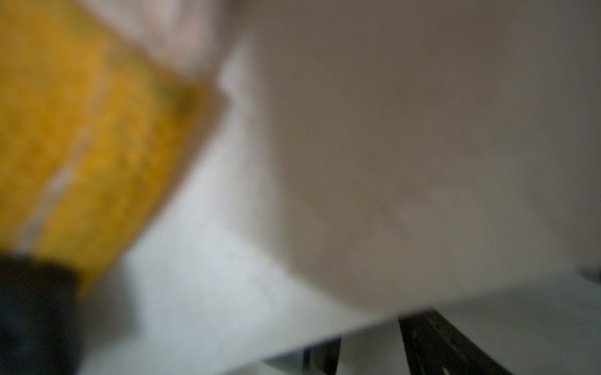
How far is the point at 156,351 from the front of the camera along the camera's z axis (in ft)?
0.238

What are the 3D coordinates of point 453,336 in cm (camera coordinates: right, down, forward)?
(5.1, 4.6, 6.9)

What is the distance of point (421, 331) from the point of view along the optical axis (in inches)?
3.17

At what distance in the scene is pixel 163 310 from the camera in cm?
9.1

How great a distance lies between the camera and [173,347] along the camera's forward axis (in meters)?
0.084

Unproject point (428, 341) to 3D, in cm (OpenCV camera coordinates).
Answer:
(4.8, 5.3, 7.7)

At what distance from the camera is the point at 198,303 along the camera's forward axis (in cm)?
9.0

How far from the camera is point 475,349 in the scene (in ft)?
0.210

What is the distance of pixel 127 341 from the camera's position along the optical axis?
0.092 m

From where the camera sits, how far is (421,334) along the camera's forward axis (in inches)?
3.20

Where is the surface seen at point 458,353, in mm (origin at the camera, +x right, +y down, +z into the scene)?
(49, 47, 63)

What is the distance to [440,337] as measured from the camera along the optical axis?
0.234 feet
